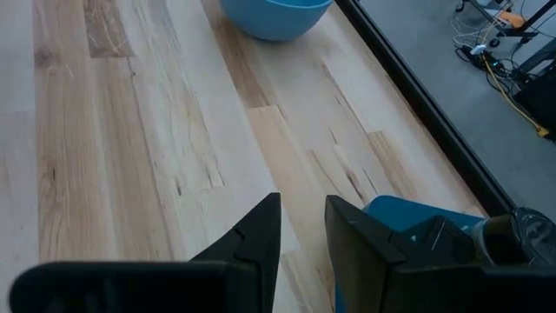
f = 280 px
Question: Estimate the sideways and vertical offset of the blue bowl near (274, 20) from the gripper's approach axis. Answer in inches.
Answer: left by 0.6 and up by 3.5

